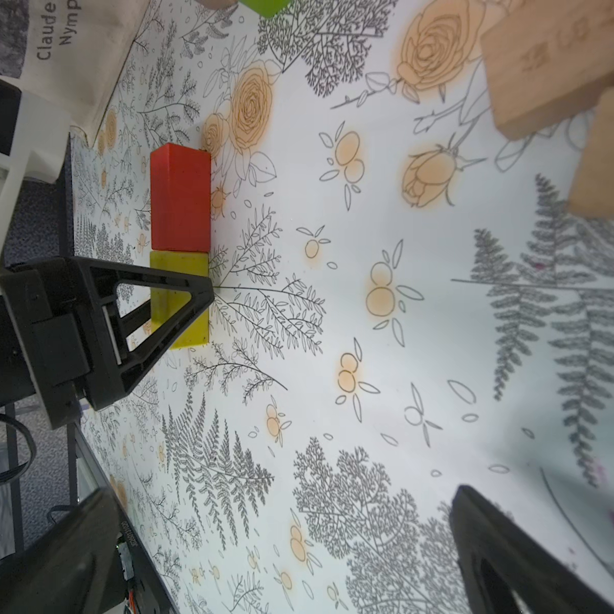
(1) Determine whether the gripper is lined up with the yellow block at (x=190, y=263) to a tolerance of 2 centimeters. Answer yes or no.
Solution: No.
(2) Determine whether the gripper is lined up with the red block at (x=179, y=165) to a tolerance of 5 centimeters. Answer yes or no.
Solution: No.
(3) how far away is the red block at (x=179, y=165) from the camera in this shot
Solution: 21.1 centimeters.
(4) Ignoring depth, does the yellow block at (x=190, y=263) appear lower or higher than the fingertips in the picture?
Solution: Higher.
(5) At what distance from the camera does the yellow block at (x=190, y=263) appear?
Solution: 22.0 centimeters.
